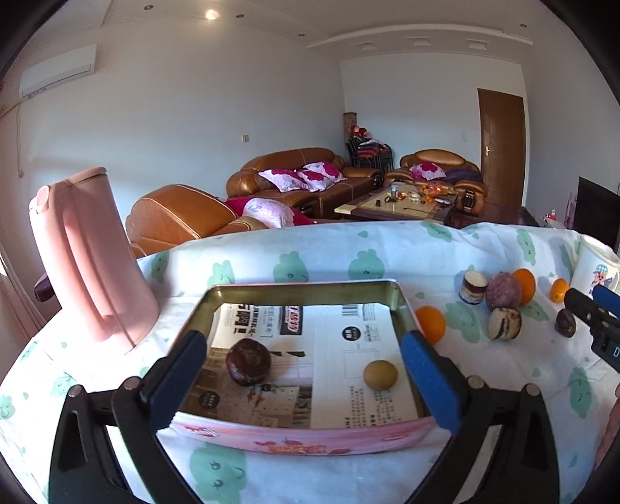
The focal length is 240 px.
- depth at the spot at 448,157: 2.99 m
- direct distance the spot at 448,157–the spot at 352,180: 1.77 m
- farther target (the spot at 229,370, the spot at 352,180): the spot at 352,180
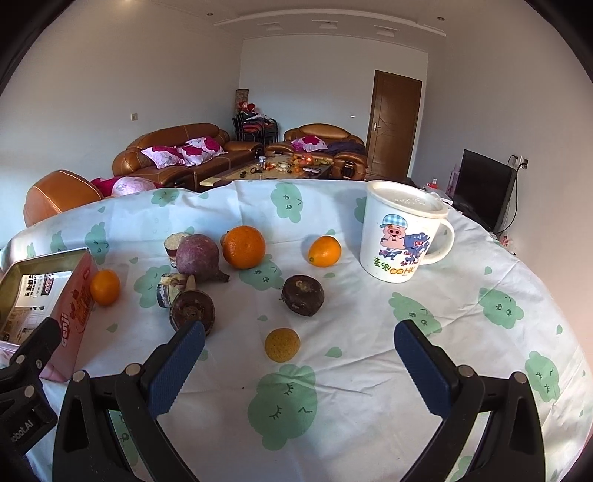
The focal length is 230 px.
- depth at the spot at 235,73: 3.26 m
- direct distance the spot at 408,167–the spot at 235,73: 3.88 m
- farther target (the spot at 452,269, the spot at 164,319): the spot at 452,269
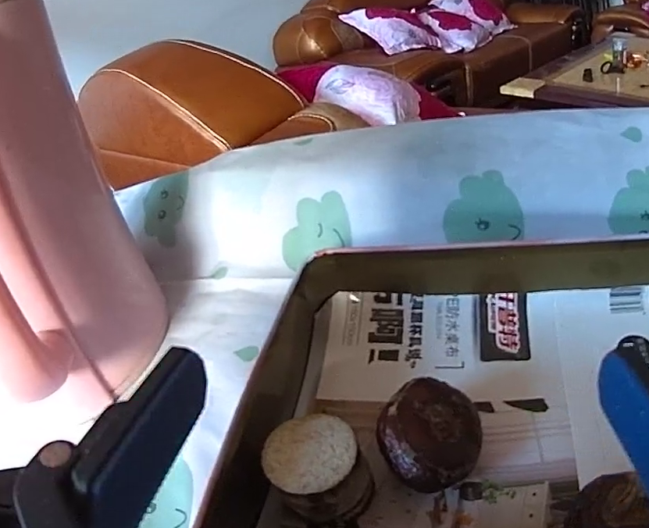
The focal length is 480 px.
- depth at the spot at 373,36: 2.17 m
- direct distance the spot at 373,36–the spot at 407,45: 0.19 m
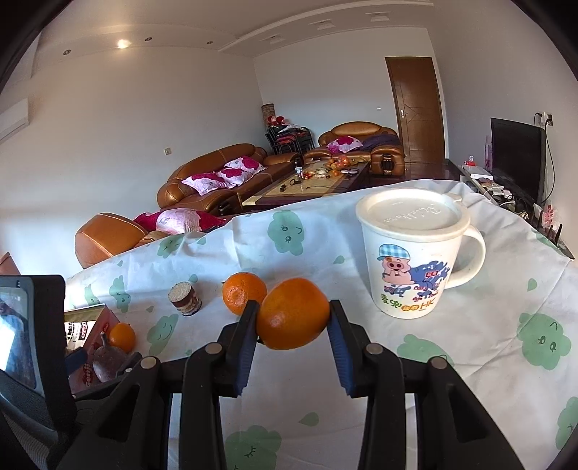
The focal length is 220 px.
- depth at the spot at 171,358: 0.19 m
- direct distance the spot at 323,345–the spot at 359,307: 0.05 m
